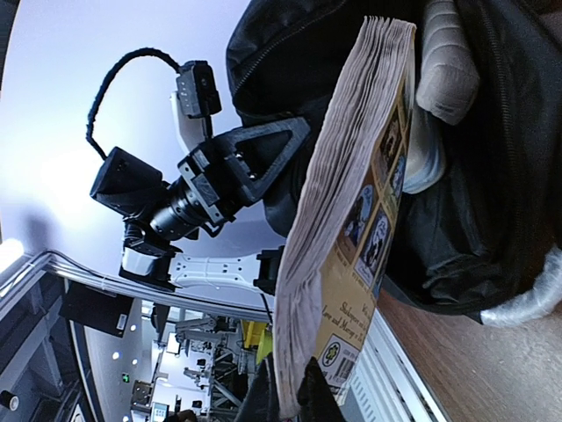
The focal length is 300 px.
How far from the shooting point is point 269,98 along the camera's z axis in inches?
8.04

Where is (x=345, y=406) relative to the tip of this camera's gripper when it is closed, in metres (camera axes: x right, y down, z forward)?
(0.094, 0.258, 0.303)

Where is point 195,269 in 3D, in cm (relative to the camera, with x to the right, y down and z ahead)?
(-16.1, 10.7, 50.9)

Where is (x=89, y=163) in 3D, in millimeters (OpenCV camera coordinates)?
(-468, -110, 599)

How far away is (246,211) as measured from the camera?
2.218ft

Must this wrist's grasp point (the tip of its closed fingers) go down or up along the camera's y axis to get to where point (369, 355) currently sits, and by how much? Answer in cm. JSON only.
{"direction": "down", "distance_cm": 15.5}

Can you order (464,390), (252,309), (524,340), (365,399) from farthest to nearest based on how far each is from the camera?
1. (252,309)
2. (365,399)
3. (464,390)
4. (524,340)

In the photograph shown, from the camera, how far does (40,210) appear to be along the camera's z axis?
618 millimetres

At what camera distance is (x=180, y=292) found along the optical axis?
2.387 ft

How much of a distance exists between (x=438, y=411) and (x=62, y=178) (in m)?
0.854

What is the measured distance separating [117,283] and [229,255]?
1.078 ft

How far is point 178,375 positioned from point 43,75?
365.0 centimetres

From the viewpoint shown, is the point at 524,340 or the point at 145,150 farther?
the point at 145,150

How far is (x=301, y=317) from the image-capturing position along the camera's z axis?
3.33 inches

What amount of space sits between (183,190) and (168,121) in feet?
1.297

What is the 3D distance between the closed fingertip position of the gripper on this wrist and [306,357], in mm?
15

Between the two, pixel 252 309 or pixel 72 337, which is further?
pixel 72 337

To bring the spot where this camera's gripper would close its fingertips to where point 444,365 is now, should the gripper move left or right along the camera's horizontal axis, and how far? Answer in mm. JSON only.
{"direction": "right", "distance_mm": 161}

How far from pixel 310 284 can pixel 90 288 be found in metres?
0.943

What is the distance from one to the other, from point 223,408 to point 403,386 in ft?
10.951

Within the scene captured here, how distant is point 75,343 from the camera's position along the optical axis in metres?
2.989

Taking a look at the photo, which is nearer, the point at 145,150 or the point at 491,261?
the point at 491,261

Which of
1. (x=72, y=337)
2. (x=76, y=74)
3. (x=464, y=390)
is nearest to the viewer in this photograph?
(x=464, y=390)

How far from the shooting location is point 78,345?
3.024m

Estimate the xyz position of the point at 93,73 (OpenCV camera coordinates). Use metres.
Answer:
(-0.438, -0.310, 0.534)

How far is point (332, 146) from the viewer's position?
0.097 metres

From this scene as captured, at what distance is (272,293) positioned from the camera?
48.7 centimetres
